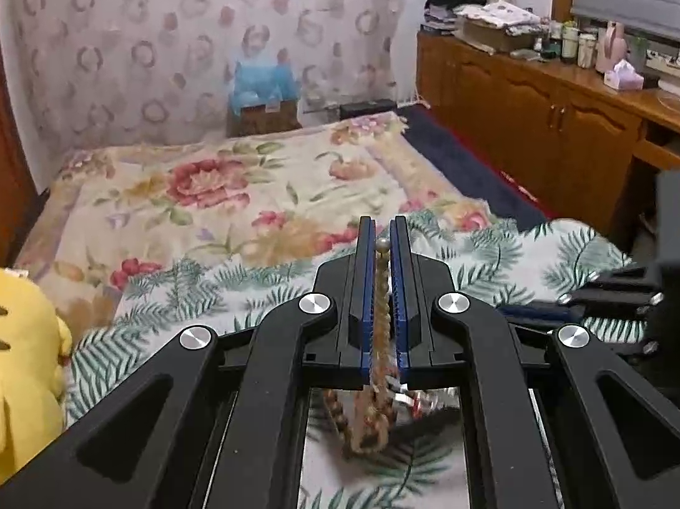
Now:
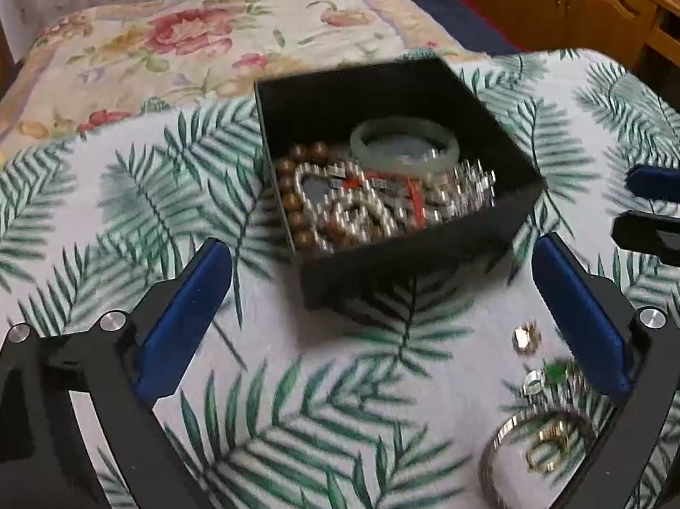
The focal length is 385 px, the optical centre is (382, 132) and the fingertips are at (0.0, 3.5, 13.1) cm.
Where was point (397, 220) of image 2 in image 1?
[403, 413]
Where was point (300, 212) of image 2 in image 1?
[335, 399]
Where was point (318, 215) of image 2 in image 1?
[351, 406]
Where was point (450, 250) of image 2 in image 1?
[437, 421]
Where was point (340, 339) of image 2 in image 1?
[366, 475]
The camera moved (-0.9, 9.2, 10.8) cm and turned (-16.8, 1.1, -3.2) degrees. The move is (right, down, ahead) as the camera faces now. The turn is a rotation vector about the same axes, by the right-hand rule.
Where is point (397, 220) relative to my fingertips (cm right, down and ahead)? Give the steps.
Same point in image 1: (403, 413)
Lens distortion: too large to triangulate
Depth ≈ 20.2 cm
Right of the camera = (x - centre x) · depth / focal length = (397 - 382) · 20.2 / 385 = 0.8 cm
Down from the camera = (y - centre y) · depth / focal length = (220 - 132) · 20.2 / 385 = 4.6 cm
From the fingertips = (right, down, depth) - fingertips = (0.8, 4.6, 20.2) - (0.0, 3.5, 13.1) = (0.8, 1.1, 7.1) cm
Between the fingers? no
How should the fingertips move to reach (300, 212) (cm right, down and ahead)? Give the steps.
Same point in image 1: (335, 399)
Lens distortion: too large to triangulate
Depth ≈ 20.7 cm
Right of the camera ≈ -4.6 cm
Down from the camera ≈ 4.4 cm
From the fingertips = (right, down, depth) - fingertips = (-4.6, 4.4, 20.7) - (0.0, 3.5, 13.1) = (-4.6, 0.9, 7.6) cm
Between the fingers? no
